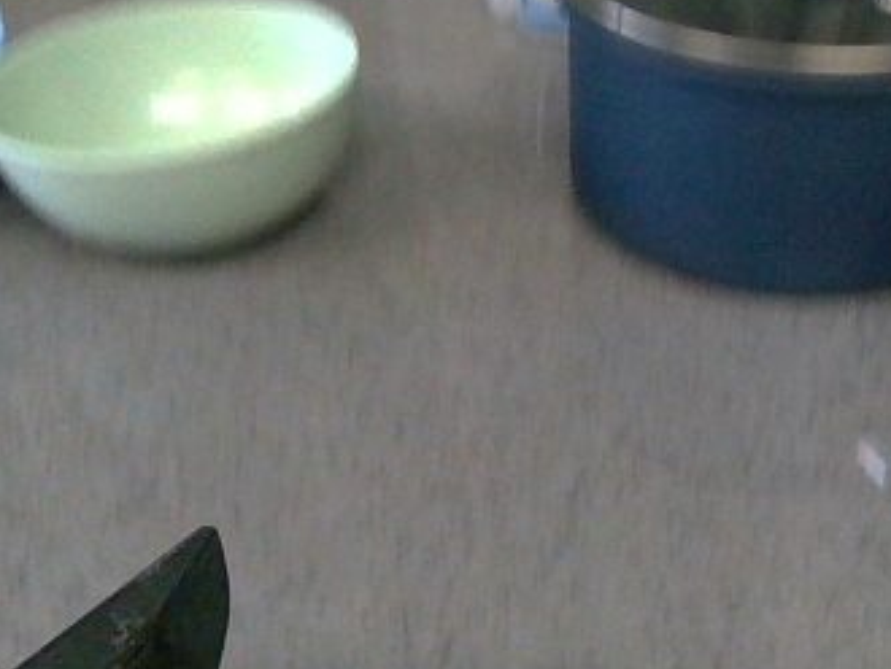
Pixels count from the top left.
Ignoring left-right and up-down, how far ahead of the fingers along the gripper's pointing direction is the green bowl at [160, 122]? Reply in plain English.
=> Counting only the direction the gripper points, the green bowl is ahead of the jaw tips by 0.335 metres.
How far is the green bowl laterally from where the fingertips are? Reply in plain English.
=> In the left-right direction, the green bowl is displaced from the claw by 0.169 metres to the left.
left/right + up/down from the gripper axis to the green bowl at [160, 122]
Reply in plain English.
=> Aligning the claw with the green bowl at [160, 122] in the gripper's own frame takes 0.169 metres to the left and 0.078 metres down.
